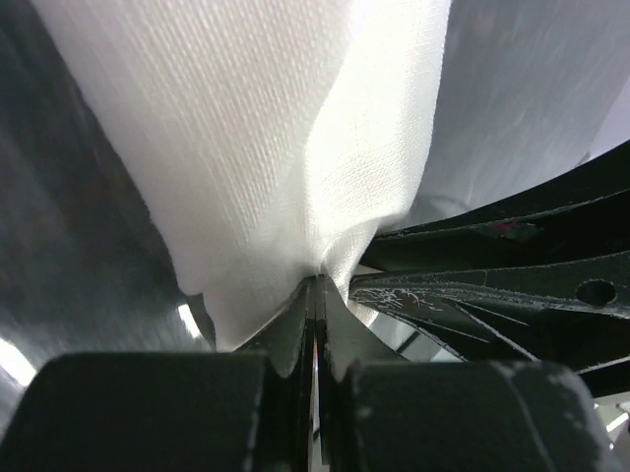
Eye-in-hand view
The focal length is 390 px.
Query: Camera-wise, the cloth located at column 266, row 147 or the surface at column 407, row 265, which is closer?
Result: The cloth located at column 266, row 147.
Query: What's the depth to the surface at column 229, row 88?
Result: 84 mm.
Query: Which one is more in the foreground, the surface at column 293, row 49 or the surface at column 473, row 254?
Result: The surface at column 293, row 49.
Query: For the surface at column 414, row 110 and the surface at column 199, row 226, whose distance to the camera is larger?
Result: The surface at column 414, row 110.
Query: Quick one: depth of the surface at column 342, row 322?
Result: 100 mm.
